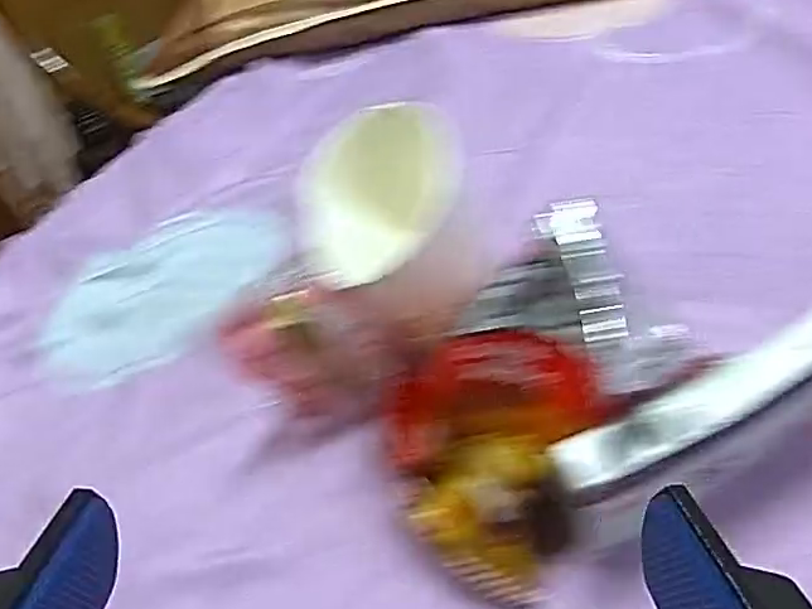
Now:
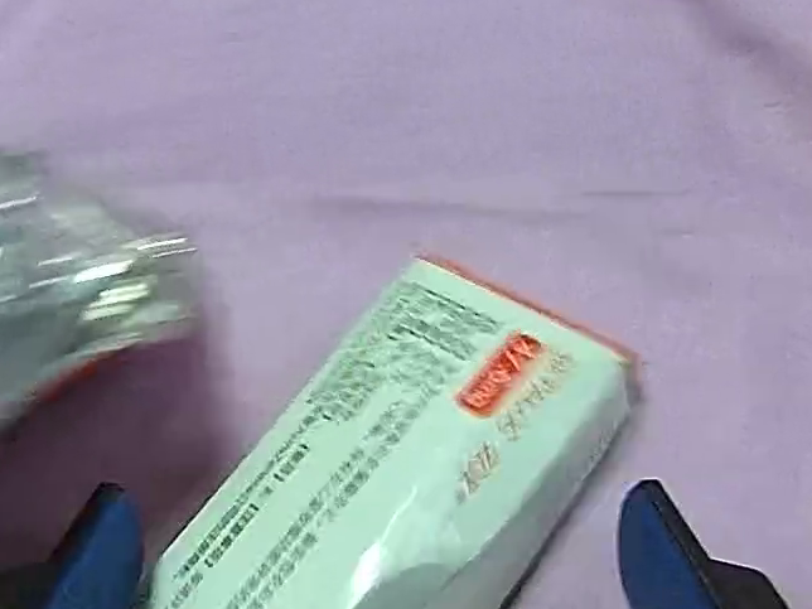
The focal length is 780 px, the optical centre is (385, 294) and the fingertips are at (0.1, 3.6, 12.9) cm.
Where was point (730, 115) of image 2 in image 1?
out of view
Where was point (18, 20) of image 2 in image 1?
[532, 179]
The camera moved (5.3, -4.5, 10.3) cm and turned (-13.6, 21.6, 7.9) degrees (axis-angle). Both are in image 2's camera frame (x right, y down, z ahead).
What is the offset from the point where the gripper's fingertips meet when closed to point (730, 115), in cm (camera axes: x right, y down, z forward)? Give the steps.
In image 1: out of view, so can't triangulate
Depth by eye ≈ 16.7 cm
Right of the camera ≈ 8.1 cm
Down from the camera ≈ -4.2 cm
Offset = (right, down, depth) − fingertips = (8.1, -4.2, 16.7) − (0.1, 3.6, 12.9) = (8.0, -7.8, 3.8) cm
Between the fingers? no
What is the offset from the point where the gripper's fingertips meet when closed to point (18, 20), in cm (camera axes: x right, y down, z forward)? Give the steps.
In image 1: (532, 179)
Lens distortion: too large to triangulate
Depth by eye ≈ 25.5 cm
Right of the camera ≈ -13.7 cm
Down from the camera ≈ -10.2 cm
Offset = (right, down, depth) − fingertips = (-13.7, -10.2, 25.5) − (0.1, 3.6, 12.9) = (-13.8, -13.8, 12.6) cm
Between the fingers? no
